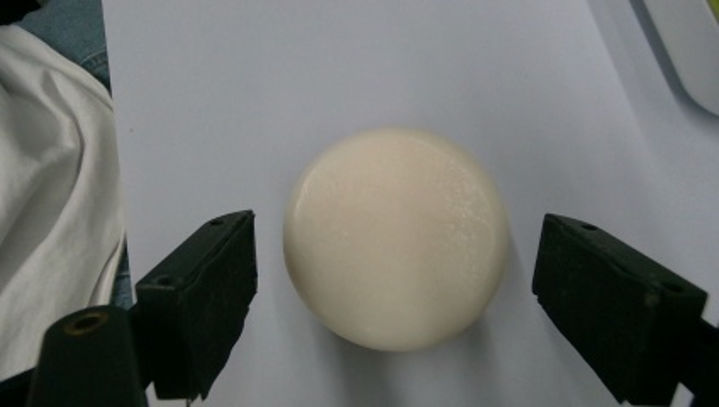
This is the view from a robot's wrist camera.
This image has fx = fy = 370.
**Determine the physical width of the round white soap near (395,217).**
Close to 6.3 centimeters.

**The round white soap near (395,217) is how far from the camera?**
Depth: 10.5 centimeters.

